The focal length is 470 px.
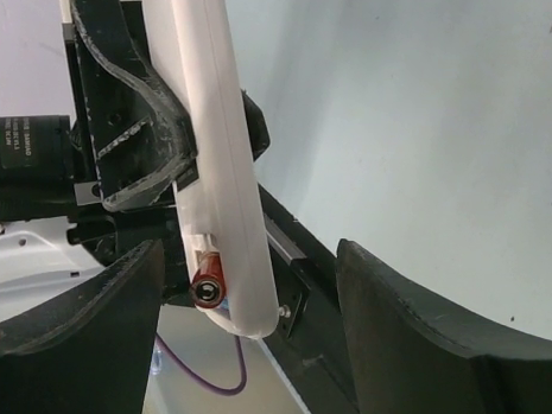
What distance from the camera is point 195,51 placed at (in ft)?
0.446

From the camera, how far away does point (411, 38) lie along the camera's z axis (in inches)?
14.58

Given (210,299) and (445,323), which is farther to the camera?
(210,299)

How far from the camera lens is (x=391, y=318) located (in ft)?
0.298

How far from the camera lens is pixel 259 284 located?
14.2 centimetres

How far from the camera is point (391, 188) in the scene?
0.393 meters

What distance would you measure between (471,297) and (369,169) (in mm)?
138

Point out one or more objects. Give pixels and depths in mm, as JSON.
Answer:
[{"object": "remote", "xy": [220, 144], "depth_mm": 137}]

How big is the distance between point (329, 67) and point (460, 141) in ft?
0.559

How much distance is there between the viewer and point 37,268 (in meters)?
0.338

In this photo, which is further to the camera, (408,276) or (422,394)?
(408,276)

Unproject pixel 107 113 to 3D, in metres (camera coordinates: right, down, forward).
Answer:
(-0.074, -0.041, 0.200)

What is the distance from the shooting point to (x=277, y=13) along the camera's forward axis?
531 millimetres

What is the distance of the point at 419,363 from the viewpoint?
0.076 m

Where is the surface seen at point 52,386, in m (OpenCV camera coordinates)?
(-0.033, 0.026, 0.066)

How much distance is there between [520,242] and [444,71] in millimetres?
134

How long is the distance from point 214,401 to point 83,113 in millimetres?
577

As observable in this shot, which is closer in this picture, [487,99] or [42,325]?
[42,325]
